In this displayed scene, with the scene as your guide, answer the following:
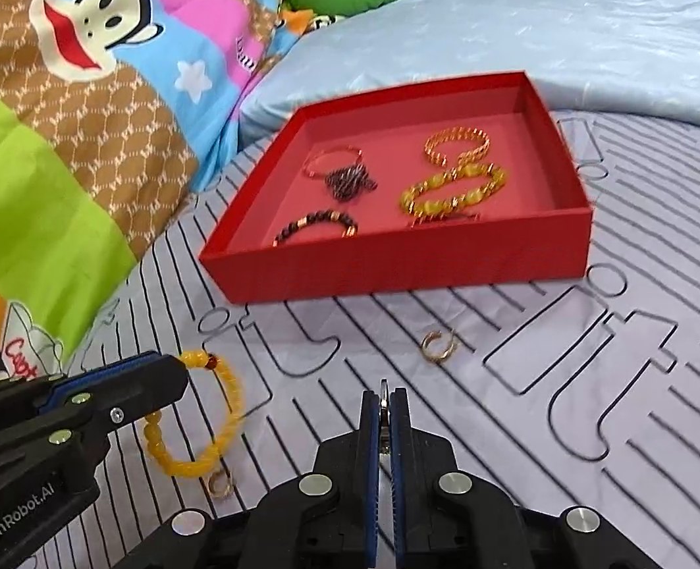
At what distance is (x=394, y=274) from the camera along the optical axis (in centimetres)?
23.7

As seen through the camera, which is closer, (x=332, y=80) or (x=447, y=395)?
(x=447, y=395)

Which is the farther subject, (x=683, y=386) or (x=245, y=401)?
(x=245, y=401)

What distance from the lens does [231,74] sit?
1.732 feet

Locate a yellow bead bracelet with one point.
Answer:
(216, 425)

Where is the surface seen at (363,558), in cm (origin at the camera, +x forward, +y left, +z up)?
(6.3, -0.2, -5.0)

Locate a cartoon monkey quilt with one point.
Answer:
(22,92)

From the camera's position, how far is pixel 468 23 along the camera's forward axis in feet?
1.787

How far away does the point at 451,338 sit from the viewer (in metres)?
0.214

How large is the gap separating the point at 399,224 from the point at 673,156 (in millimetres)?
251

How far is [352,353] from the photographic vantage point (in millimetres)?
229

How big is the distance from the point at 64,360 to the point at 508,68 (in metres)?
0.554

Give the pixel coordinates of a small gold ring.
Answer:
(385,408)

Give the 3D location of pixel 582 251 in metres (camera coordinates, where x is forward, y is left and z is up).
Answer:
(0.194, -0.124, 0.019)

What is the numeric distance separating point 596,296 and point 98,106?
503 mm

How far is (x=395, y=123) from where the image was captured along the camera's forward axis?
403mm

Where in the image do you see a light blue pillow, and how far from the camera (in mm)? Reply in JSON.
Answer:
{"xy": [647, 39], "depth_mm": 378}

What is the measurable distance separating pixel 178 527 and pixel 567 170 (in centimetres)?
25.6

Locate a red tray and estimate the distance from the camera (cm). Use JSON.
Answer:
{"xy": [403, 267], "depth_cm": 23.0}

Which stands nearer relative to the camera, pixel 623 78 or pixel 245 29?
pixel 623 78

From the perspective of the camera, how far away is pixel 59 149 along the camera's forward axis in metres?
0.337

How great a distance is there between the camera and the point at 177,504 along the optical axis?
196 mm
